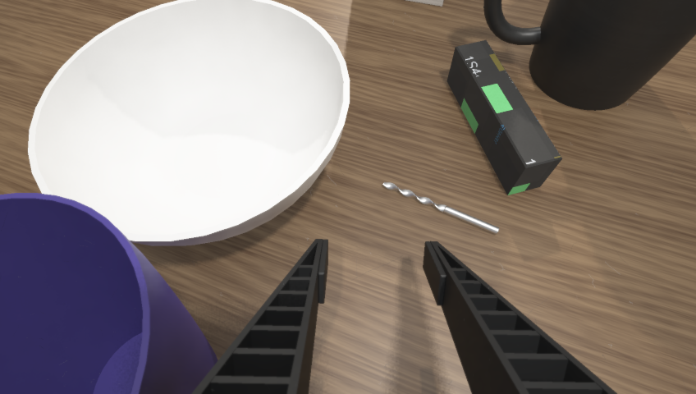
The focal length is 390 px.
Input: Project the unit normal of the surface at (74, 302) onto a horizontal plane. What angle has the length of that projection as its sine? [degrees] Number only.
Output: 79
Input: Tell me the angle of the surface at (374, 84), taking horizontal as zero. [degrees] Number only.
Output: 0
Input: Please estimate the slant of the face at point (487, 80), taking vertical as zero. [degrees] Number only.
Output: 90
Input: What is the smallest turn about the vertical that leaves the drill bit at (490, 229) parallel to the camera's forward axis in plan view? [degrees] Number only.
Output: 58
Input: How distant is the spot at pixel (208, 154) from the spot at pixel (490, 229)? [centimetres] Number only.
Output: 17
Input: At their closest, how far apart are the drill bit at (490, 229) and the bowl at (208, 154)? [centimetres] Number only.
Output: 4
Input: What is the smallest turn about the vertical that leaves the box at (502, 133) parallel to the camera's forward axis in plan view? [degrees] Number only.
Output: 11
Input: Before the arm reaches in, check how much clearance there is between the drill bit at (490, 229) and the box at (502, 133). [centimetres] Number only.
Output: 2
